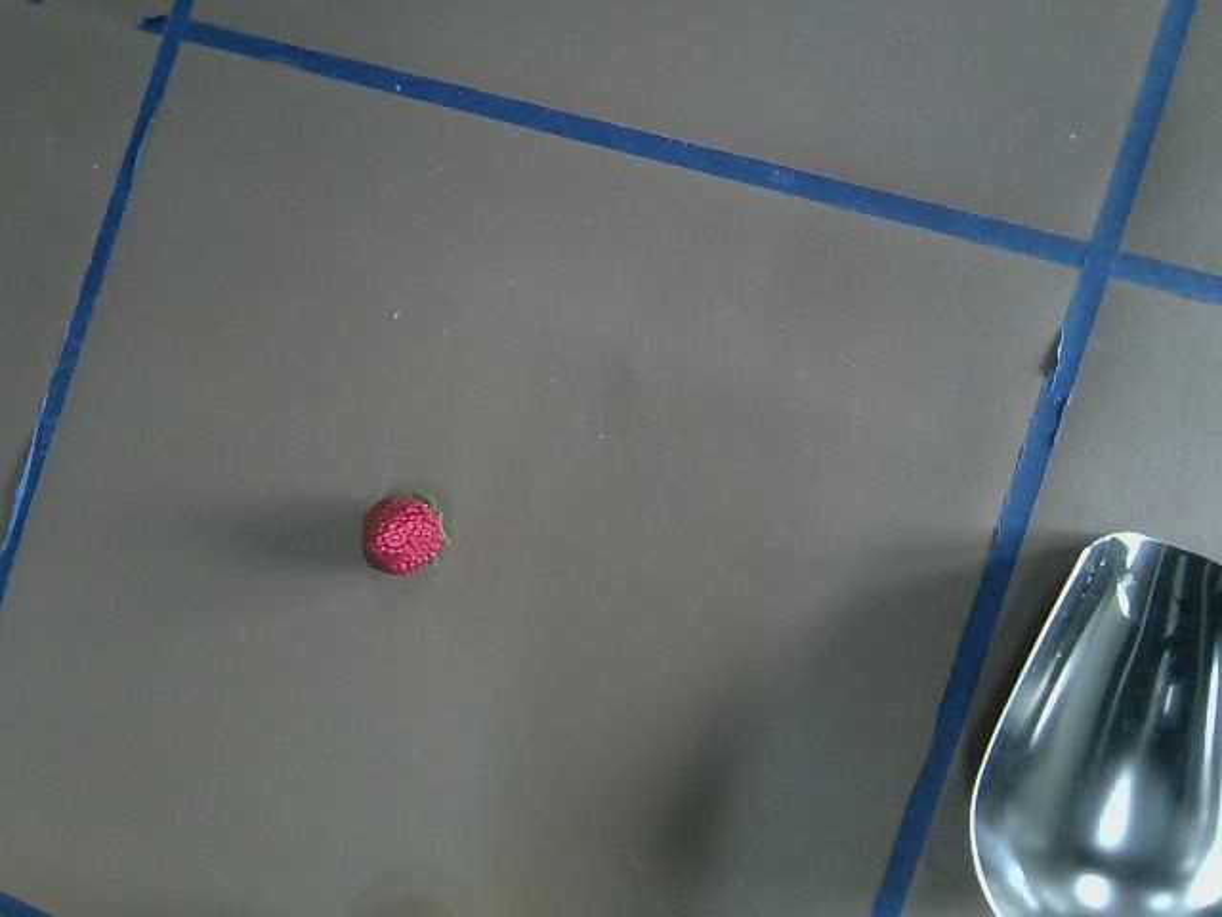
Can you estimate how wide the strawberry at [401, 532] actually is?
a: 1.7 centimeters
b: 3.3 centimeters
c: 6.5 centimeters
d: 0.8 centimeters
-> b: 3.3 centimeters
What is the depth value of the metal scoop at [1108, 747]?
a: 30.2 centimeters
b: 53.3 centimeters
-> a: 30.2 centimeters
distance the metal scoop at [1108, 747] and the strawberry at [401, 532]
a: 18.0 centimeters
b: 26.5 centimeters
-> b: 26.5 centimeters
